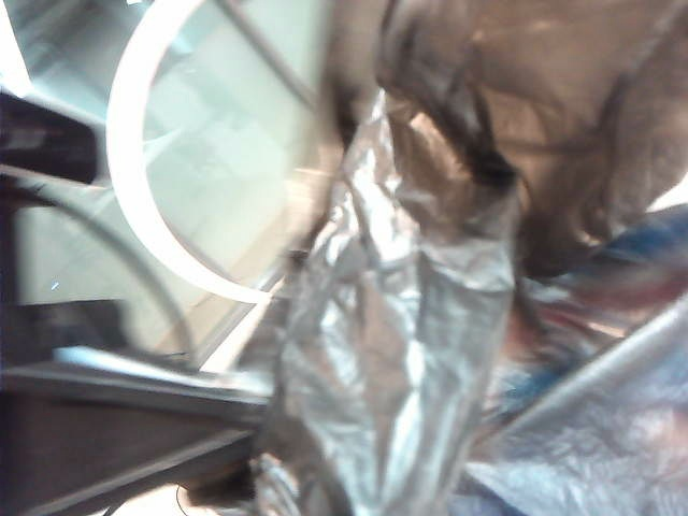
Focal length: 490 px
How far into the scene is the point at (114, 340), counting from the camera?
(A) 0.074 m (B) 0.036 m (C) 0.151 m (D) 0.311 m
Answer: C
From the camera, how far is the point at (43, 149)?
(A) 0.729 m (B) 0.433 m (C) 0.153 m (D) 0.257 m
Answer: C
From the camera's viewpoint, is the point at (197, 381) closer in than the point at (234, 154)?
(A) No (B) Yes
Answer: B
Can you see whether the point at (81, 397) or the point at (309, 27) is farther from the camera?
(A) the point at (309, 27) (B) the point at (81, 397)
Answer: A
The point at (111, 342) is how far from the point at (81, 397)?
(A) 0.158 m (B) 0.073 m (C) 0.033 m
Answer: C
